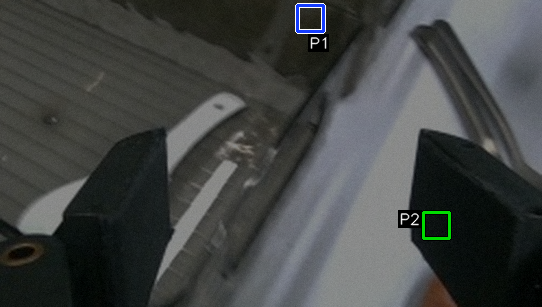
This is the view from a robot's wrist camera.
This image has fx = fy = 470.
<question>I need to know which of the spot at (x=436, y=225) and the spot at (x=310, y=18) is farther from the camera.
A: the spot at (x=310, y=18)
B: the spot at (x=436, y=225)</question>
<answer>A: the spot at (x=310, y=18)</answer>
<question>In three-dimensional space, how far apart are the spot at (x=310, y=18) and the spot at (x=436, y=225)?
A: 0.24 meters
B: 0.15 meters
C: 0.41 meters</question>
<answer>B: 0.15 meters</answer>
